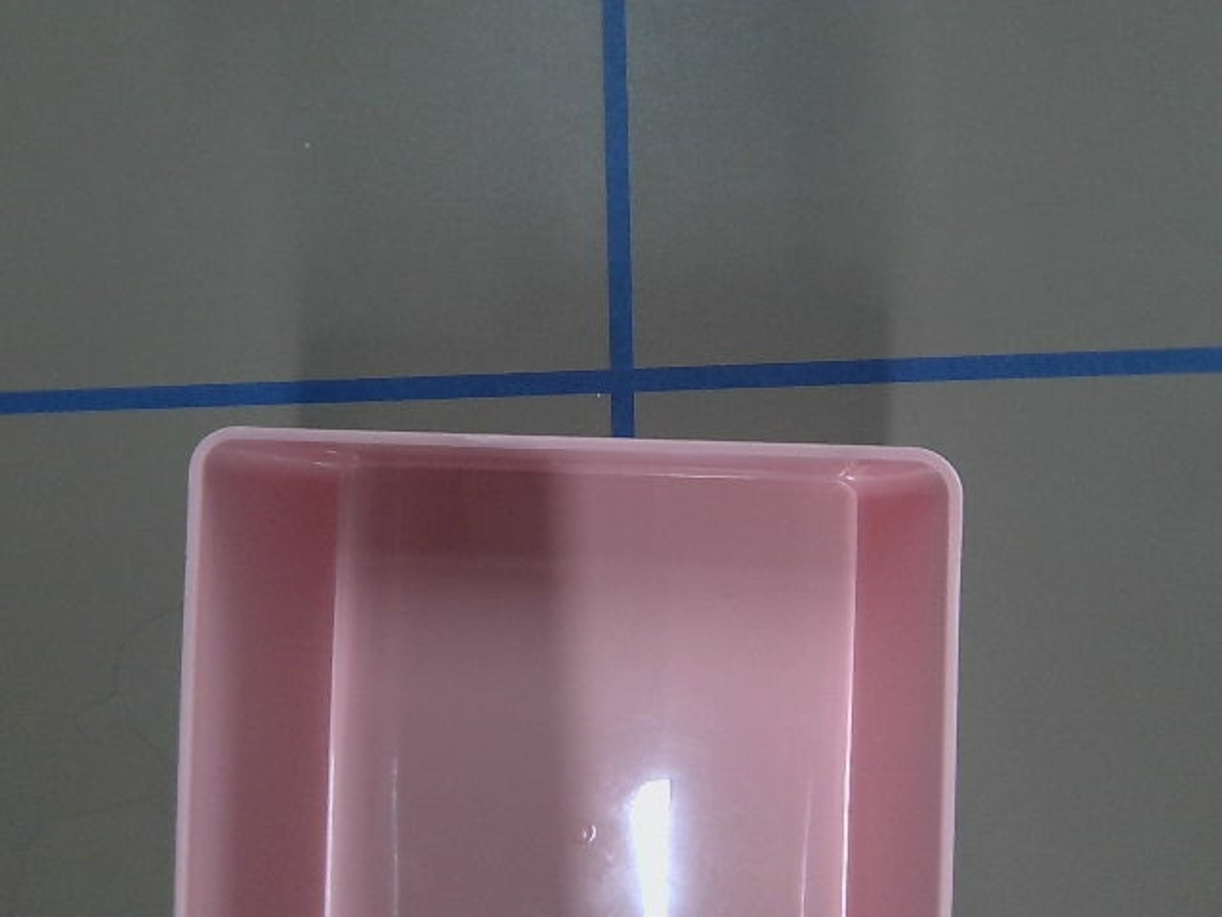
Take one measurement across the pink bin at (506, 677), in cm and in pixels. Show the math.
Actual span ~ 24.7 cm
Opposite edges: (184, 671), (955, 692)
Apparent span = sqrt((955 - 184)**2 + (692 - 671)**2) = 771 px
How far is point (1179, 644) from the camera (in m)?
0.364
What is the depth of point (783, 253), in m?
0.377
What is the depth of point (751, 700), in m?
0.373
